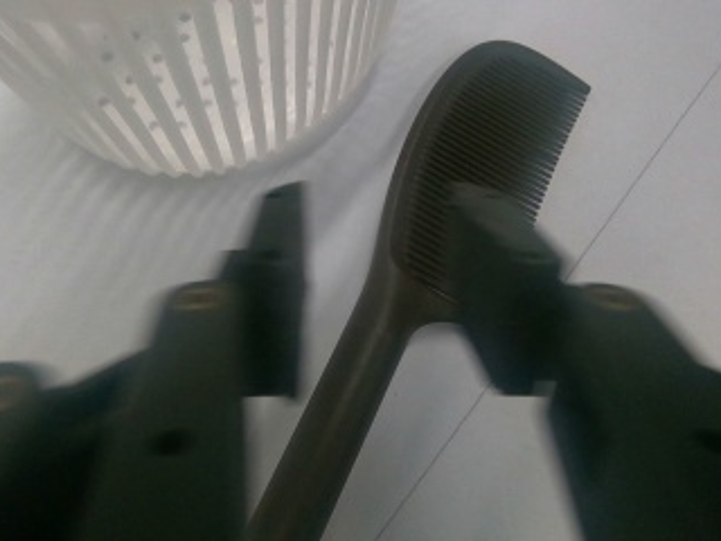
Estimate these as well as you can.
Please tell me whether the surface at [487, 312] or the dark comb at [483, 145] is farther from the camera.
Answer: My answer is the dark comb at [483, 145].
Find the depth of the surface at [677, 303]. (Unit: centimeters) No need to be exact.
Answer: 17 cm or so.
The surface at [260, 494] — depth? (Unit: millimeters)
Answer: Somewhere near 137 mm.
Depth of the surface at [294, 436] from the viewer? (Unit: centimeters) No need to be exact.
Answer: Around 13 cm.
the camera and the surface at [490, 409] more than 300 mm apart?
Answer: no
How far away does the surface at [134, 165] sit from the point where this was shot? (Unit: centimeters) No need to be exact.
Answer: It's about 14 cm away.
